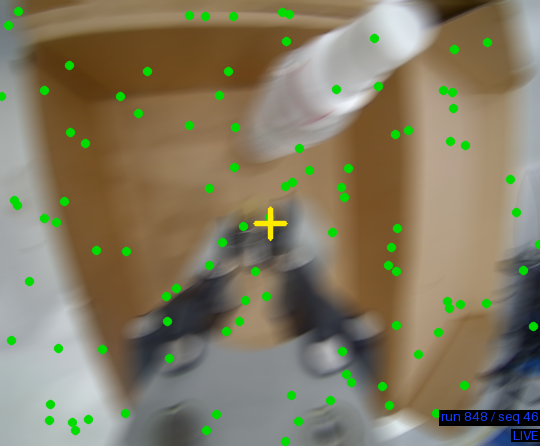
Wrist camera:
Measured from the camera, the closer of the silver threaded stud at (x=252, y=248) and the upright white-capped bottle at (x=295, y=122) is the upright white-capped bottle.
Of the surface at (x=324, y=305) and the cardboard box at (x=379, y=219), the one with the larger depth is the cardboard box at (x=379, y=219).
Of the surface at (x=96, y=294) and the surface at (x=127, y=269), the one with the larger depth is the surface at (x=127, y=269).
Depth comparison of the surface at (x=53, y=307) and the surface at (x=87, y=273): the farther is the surface at (x=53, y=307).
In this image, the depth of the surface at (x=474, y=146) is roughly 0.236 m.
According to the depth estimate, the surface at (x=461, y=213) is 0.222 m from the camera.
